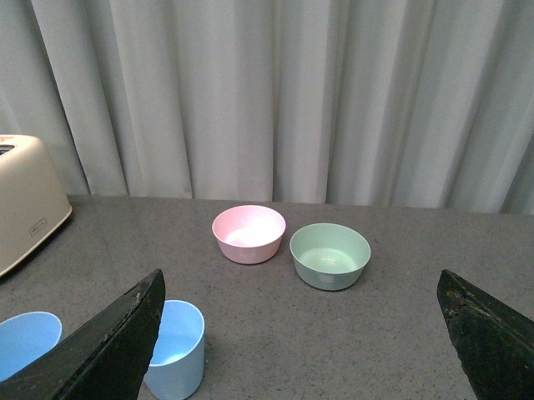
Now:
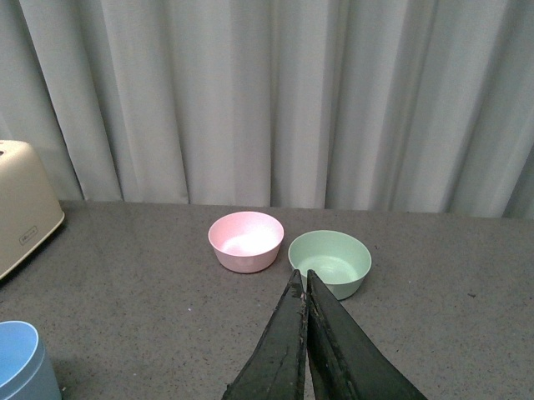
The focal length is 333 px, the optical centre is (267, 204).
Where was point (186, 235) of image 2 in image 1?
[190, 228]
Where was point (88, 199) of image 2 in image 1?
[94, 194]
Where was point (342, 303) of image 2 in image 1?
[342, 293]
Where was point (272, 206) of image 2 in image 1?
[274, 200]
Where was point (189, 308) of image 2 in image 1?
[194, 297]
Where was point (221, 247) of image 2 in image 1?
[225, 240]
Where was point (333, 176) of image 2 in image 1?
[334, 172]
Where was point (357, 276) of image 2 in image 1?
[356, 267]
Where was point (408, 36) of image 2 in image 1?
[407, 34]
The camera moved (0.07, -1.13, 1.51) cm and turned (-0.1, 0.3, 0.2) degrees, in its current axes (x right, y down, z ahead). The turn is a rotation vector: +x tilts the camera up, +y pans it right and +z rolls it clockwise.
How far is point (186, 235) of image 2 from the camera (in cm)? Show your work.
Match in image 1: (190, 228)
Lens distortion: small
Without the rotation = (190, 228) rotated by (0.1, -0.3, -0.2) degrees = (188, 228)
Disparity in y = 228 − 235 = -7 px, too small to triangulate
Estimated depth ≈ 60.4 cm
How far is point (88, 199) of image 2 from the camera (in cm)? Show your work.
Match in image 1: (94, 194)
Lens distortion: small
Without the rotation = (94, 194) rotated by (0.1, -0.3, -0.2) degrees = (92, 194)
Disparity in y = 194 − 199 = -5 px, too small to triangulate
Estimated depth ≈ 71.2 cm
